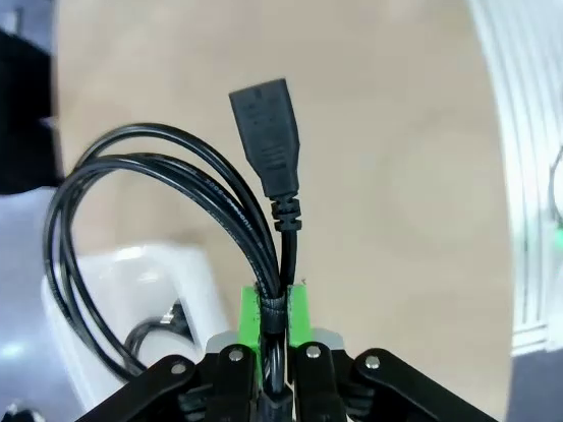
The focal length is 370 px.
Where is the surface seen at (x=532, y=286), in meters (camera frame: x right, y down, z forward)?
(0.430, 0.129, 0.519)

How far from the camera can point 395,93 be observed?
400 millimetres

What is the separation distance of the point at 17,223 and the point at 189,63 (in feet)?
5.816

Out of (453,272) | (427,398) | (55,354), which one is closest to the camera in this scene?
(427,398)

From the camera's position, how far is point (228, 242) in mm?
453

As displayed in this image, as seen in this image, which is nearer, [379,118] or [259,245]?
[259,245]

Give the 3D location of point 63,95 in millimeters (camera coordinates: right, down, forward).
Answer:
(-335, -179, 479)

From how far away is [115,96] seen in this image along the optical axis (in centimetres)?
46.3

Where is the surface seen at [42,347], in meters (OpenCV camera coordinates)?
(-1.361, 0.782, 1.692)

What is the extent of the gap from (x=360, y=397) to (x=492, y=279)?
0.381 m

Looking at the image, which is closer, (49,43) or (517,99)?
(517,99)

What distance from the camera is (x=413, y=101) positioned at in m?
0.397

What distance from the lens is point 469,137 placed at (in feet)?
1.278

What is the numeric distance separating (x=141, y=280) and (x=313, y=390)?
42.8 cm

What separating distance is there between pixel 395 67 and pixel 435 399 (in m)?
0.393

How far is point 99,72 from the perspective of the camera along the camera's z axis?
18.28 inches

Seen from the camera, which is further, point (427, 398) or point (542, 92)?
point (542, 92)

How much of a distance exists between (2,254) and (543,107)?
2.395 metres

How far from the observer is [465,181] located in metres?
0.395

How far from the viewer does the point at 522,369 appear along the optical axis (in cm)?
108.1

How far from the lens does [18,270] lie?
1.659m

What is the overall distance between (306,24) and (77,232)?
433mm

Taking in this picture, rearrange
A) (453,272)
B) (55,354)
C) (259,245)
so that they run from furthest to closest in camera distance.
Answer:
(55,354)
(453,272)
(259,245)
